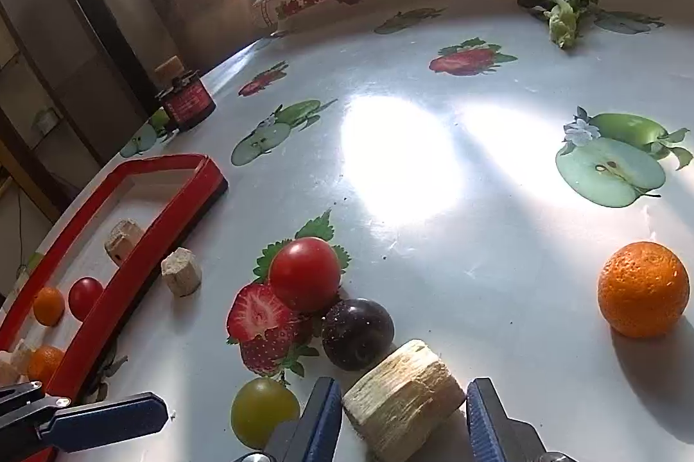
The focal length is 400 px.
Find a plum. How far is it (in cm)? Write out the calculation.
Position in the image: (357, 334)
Edge pixels: (321, 335), (394, 335)
Apparent size = 394 − 321 = 73 px
Physical size ≈ 2.7 cm
Depth = focal length × physical size ÷ apparent size = 400 × 2.7 ÷ 73 = 14.8 cm
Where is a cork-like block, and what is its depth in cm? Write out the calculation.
Position in the image: (404, 403)
Edge pixels: (361, 437), (448, 367)
Apparent size = √((448 − 361)² + (437 − 367)²) = 112 px
Physical size ≈ 3.4 cm
Depth = focal length × physical size ÷ apparent size = 400 × 3.4 ÷ 112 = 12.1 cm
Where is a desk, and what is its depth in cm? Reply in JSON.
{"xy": [456, 230], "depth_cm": 18.2}
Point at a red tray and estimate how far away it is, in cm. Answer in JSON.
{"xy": [160, 243], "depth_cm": 22.9}
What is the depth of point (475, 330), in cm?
15.0
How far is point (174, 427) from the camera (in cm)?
16.0
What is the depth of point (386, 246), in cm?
18.9
